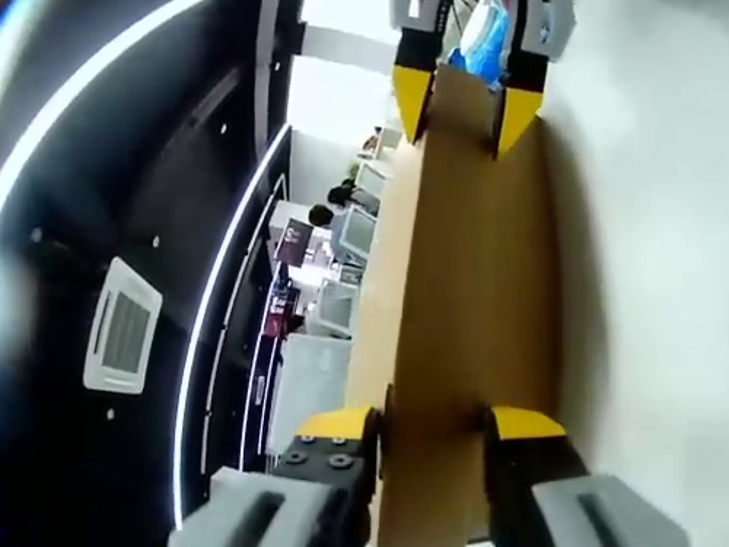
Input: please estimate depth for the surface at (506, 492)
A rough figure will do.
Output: About 6 centimeters
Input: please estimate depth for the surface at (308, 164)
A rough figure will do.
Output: About 582 centimeters
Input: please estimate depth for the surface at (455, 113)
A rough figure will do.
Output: About 17 centimeters
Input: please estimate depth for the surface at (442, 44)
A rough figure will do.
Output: About 13 centimeters
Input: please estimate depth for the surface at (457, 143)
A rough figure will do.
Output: About 16 centimeters
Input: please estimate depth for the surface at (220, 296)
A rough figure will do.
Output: About 450 centimeters
